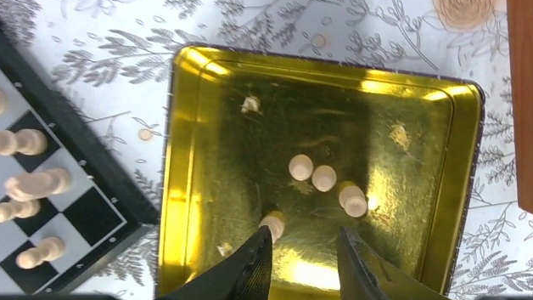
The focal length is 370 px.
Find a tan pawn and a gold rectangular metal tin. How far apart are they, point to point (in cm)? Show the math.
Tan pawn: at (47, 251), depth ≈ 24.2 cm
Gold rectangular metal tin: at (379, 123), depth ≈ 24.4 cm
Difference in the image plane ≈ 23.6 cm
Depth difference = 24.4 − 24.2 = 0.2 cm
Straight-line distance = √(difference in the image plane² + depth difference²) = √(23.6² + 0.2²) = 23.6 cm
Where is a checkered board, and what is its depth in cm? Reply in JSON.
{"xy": [98, 215], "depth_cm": 24.8}
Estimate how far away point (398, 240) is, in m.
0.26
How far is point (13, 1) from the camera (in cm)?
24.3
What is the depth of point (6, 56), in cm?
23.3
